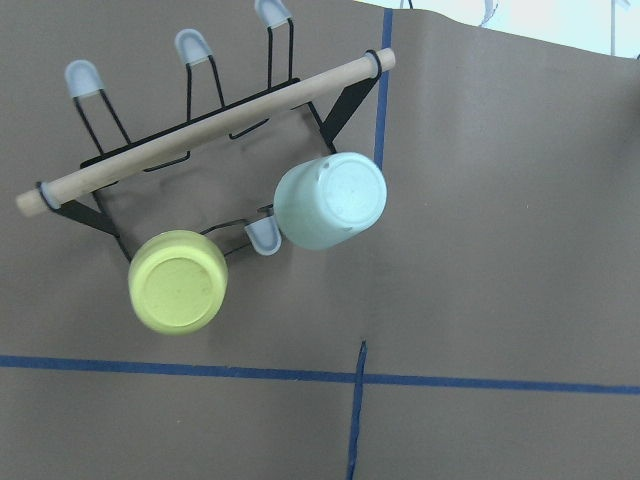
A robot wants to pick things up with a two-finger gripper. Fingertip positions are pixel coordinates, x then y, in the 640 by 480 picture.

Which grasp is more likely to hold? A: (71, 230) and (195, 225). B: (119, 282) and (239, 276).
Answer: B

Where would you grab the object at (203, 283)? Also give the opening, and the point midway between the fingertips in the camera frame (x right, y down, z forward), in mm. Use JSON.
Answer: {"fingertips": [[177, 219], [184, 347]], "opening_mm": 89, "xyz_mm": [-97, 28, 324]}

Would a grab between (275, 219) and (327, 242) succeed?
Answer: No

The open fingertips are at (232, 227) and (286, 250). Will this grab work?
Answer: Yes

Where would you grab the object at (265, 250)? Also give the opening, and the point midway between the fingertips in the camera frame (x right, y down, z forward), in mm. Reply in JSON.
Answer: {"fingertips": [[240, 214], [283, 261]], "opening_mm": 47, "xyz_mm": [-43, -3, 345]}

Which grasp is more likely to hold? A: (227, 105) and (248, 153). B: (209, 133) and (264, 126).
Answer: A

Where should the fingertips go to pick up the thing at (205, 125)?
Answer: [[212, 112], [235, 158]]

